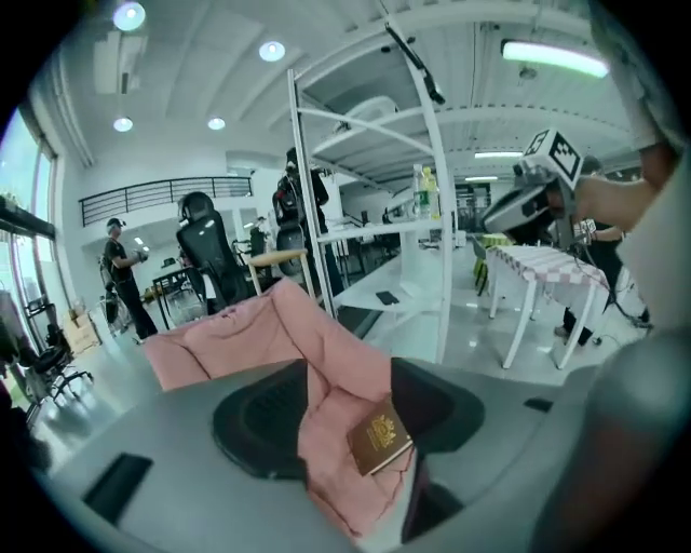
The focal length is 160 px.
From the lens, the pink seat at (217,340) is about 45 centimeters away.
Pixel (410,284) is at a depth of 94 centimeters.
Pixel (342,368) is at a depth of 57 centimeters.
